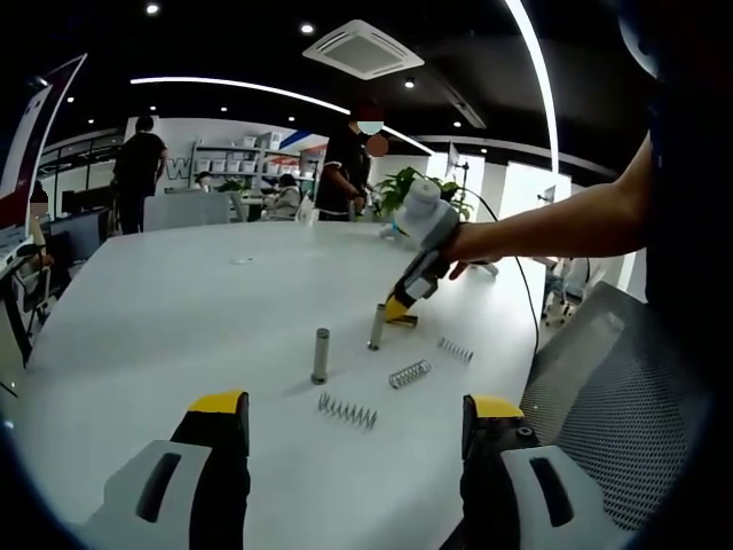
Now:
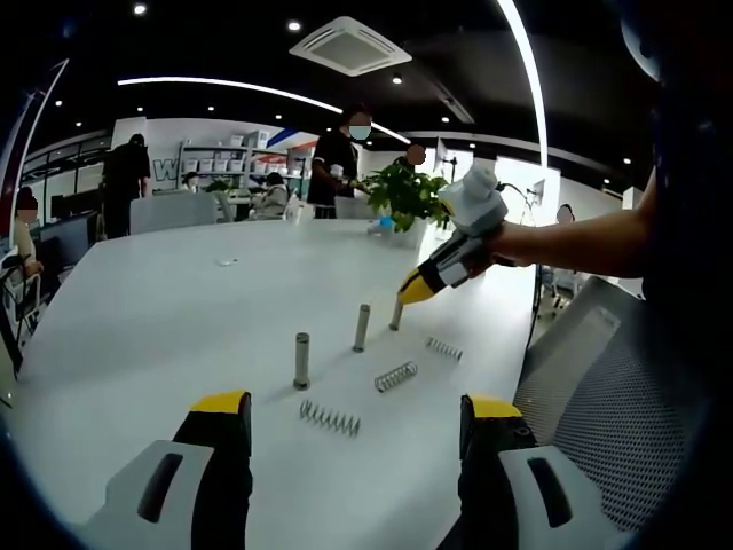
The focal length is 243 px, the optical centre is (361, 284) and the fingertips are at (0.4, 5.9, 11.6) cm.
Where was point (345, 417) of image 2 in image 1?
[362, 410]
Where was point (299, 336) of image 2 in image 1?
[320, 331]
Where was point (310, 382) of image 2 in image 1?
[328, 377]
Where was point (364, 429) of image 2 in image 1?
[379, 423]
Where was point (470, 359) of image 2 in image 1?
[480, 359]
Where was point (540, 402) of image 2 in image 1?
[546, 403]
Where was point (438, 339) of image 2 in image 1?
[449, 340]
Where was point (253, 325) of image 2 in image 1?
[270, 323]
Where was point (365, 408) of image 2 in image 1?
[380, 403]
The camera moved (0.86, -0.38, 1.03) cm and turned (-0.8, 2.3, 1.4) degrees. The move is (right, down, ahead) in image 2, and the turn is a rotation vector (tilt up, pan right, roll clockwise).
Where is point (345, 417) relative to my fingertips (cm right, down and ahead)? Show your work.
In image 1: (362, 410)
Lens distortion: too large to triangulate
Depth ≈ 19.0 cm
Right of the camera ≈ -1.5 cm
Down from the camera ≈ 11.6 cm
Offset = (right, down, depth) - fingertips = (-1.5, 11.6, 19.0) - (0.4, 5.9, 11.6) = (-1.9, 5.7, 7.4) cm
Between the fingers? no
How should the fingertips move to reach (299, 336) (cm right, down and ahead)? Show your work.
In image 1: (320, 331)
Lens distortion: too large to triangulate
Depth ≈ 20.0 cm
Right of the camera ≈ -5.3 cm
Down from the camera ≈ 4.4 cm
Offset = (right, down, depth) - fingertips = (-5.3, 4.4, 20.0) - (0.4, 5.9, 11.6) = (-5.7, -1.5, 8.4) cm
Between the fingers? no
